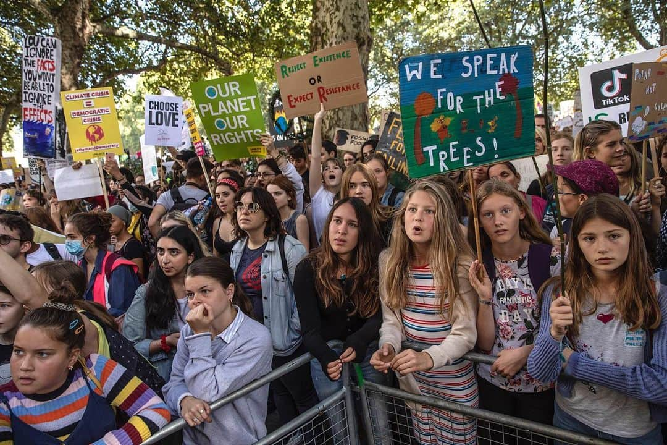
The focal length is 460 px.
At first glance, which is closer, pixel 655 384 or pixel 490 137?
pixel 655 384

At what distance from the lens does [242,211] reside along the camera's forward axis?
11.3ft

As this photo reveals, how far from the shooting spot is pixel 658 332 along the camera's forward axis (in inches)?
73.6

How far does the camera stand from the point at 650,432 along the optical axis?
1950 mm

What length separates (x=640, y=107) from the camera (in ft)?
11.1

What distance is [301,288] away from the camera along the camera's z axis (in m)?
2.79

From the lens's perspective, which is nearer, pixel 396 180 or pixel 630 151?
pixel 630 151

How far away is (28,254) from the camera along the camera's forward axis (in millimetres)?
3764

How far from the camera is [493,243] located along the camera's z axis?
2.58m

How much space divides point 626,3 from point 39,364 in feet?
69.4

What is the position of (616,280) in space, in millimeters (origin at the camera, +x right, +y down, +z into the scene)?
(1253, 256, 2025)

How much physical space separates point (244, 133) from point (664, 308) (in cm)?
420

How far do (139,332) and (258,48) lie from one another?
15462 millimetres

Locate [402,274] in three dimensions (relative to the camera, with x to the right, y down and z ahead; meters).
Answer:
(0.39, 0.29, 2.59)

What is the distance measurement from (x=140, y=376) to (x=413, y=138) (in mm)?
1846

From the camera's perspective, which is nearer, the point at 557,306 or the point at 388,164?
the point at 557,306

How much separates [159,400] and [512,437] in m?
1.89

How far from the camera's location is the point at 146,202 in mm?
6277

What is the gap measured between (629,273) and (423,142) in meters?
1.07

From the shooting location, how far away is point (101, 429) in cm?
192

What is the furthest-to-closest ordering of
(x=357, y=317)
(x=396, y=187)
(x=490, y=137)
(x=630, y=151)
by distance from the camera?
(x=396, y=187) → (x=630, y=151) → (x=357, y=317) → (x=490, y=137)

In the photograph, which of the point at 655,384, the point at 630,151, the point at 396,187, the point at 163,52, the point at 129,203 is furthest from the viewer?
the point at 163,52

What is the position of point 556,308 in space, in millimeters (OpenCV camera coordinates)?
(911, 349, 1862)
